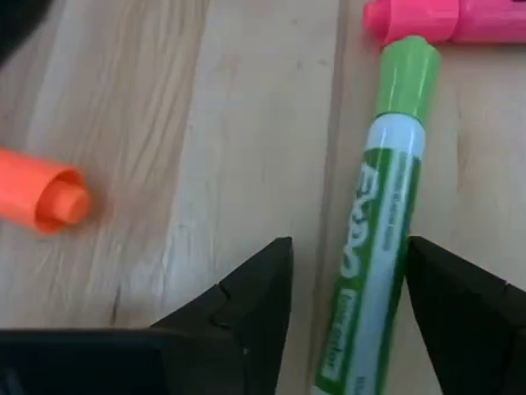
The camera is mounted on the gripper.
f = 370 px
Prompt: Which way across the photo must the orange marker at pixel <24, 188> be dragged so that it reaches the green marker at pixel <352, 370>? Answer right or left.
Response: Right

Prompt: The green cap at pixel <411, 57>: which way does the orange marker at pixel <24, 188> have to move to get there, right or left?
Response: Right

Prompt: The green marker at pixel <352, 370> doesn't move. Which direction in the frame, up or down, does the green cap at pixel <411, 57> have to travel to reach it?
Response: Down

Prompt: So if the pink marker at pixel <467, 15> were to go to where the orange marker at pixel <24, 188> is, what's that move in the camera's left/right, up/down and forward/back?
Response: 10.5 cm to the left, 4.7 cm down and 1.9 cm back

